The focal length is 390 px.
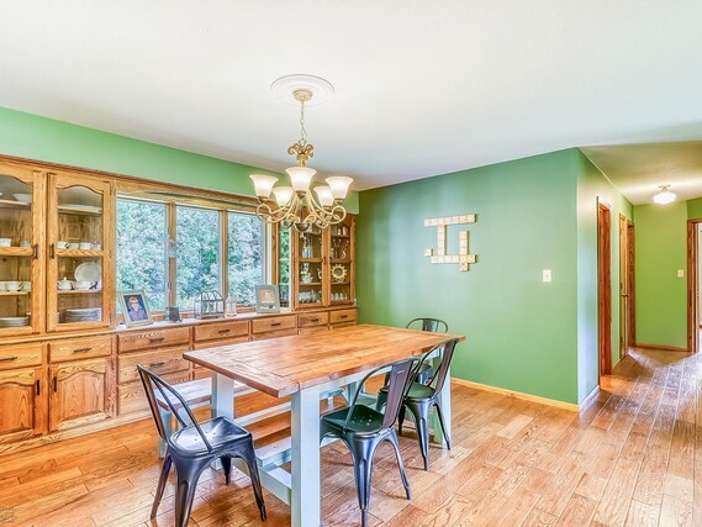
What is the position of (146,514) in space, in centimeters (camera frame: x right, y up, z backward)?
(-107, -131, -200)

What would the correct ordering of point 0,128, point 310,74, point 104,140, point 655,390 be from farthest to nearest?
1. point 655,390
2. point 104,140
3. point 0,128
4. point 310,74

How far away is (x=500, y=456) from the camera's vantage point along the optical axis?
8.80 feet

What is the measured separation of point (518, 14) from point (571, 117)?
146 centimetres

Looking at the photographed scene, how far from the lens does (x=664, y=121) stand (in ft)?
9.73

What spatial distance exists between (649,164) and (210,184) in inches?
176

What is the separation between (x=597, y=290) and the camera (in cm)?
412

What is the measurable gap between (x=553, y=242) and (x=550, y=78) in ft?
5.96

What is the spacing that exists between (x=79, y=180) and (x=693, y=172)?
19.7ft

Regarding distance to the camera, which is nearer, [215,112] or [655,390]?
[215,112]

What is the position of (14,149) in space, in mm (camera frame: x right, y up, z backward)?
(-2375, 800, -2650)

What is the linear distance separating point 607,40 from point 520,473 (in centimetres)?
245

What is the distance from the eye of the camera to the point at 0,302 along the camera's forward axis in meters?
2.73

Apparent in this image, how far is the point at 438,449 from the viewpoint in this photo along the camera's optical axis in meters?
2.75

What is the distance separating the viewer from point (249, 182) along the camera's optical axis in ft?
13.5

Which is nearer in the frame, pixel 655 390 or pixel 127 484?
pixel 127 484

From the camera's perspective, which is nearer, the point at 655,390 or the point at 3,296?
the point at 3,296

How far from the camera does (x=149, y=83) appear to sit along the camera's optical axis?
7.47 feet

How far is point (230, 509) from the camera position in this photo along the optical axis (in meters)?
2.07

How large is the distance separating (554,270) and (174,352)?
354 centimetres

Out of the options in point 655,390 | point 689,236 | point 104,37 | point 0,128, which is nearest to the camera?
point 104,37

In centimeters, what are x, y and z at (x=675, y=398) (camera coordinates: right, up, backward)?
(312, -130, -387)

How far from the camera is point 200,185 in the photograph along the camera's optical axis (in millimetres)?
3707
